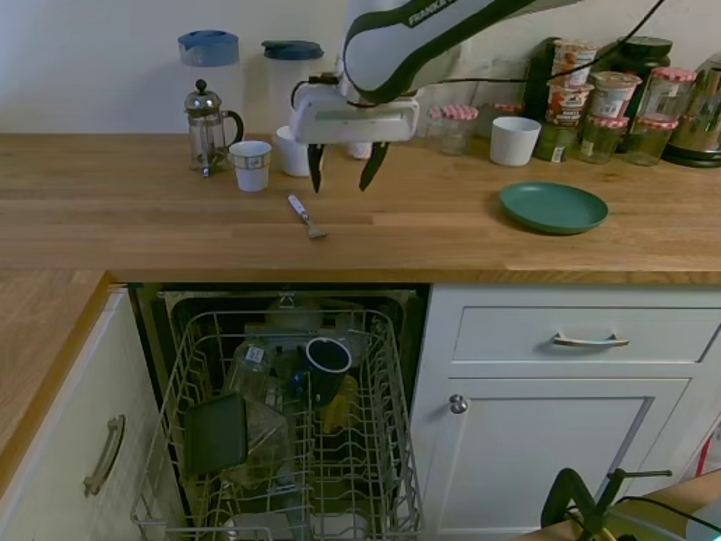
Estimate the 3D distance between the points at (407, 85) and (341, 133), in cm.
20.5
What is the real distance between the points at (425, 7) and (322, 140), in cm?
29.1
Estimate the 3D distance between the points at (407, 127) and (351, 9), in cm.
20.4
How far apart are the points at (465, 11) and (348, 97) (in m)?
0.254
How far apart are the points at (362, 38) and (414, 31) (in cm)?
6.4
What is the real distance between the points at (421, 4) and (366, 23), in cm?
7.1
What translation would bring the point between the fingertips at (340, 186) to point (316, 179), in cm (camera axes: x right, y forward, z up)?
-4.1, -3.9, 0.2
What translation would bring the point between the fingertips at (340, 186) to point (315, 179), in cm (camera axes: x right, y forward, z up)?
-4.3, -3.8, 0.2
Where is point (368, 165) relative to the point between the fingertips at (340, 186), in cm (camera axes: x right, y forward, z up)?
4.5, -2.2, 2.9
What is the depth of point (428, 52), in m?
0.594
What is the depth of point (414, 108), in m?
0.834
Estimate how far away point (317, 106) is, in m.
0.797
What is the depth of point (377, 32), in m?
0.614
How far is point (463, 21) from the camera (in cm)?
55.6
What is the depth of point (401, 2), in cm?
68.8
